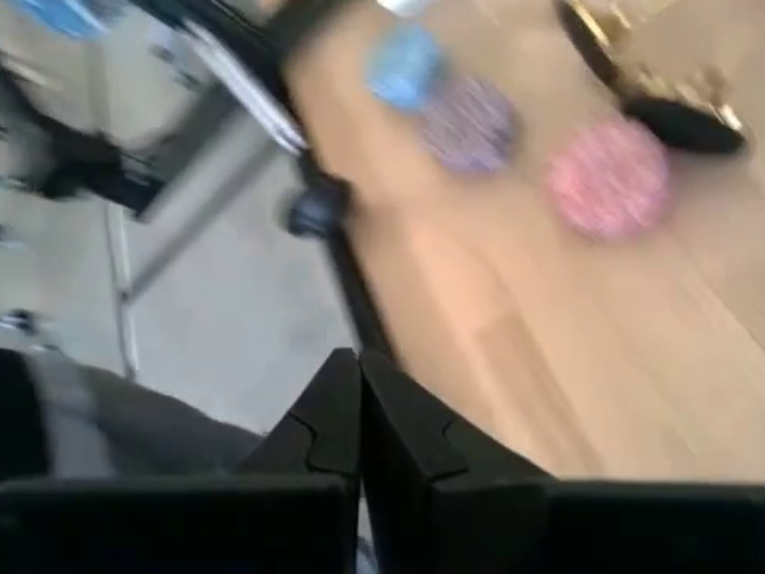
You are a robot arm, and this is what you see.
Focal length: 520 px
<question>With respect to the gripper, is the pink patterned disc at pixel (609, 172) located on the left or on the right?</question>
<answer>right</answer>
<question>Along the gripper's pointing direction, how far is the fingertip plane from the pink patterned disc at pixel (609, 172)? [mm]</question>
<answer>roughly 186 mm</answer>
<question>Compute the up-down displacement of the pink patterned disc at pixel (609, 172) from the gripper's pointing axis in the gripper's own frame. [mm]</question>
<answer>up 13 mm</answer>
